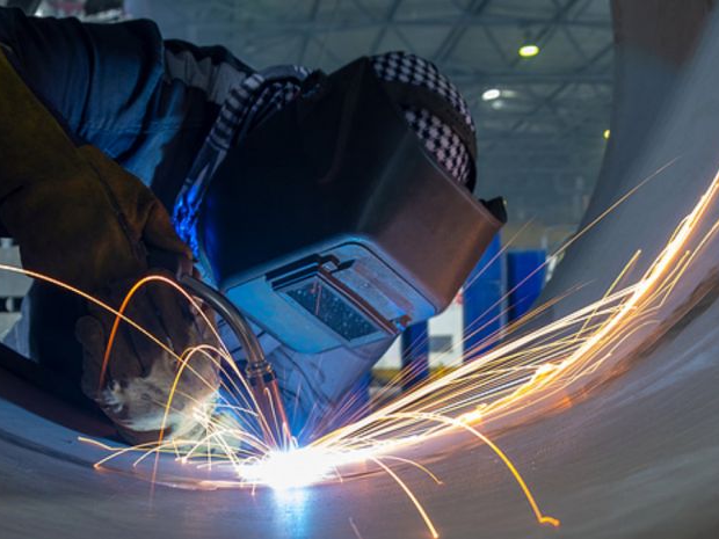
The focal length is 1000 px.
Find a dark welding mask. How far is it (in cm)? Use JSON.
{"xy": [343, 215], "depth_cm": 80.4}
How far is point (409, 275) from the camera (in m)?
0.815
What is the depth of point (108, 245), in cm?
72.3
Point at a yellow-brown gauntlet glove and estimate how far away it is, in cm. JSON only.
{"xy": [71, 226], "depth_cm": 71.5}
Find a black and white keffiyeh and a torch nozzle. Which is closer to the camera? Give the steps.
Black and white keffiyeh: pixel (287, 90), depth ~ 94.6 cm
Torch nozzle: pixel (252, 369), depth ~ 75.1 cm
Depths: 75.1 < 94.6
Closer to the camera: torch nozzle
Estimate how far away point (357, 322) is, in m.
0.852
